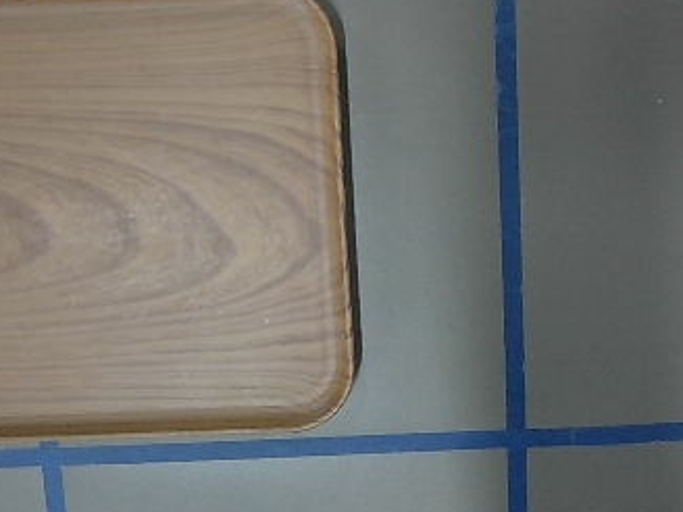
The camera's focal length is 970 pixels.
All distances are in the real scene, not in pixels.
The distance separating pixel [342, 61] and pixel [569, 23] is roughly 11.1 cm.
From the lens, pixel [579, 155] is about 46.9 cm away.
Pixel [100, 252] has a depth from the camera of 49.0 cm.
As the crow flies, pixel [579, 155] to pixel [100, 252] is 24.3 cm.
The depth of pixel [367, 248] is 48.5 cm.
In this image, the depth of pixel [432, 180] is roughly 47.5 cm.
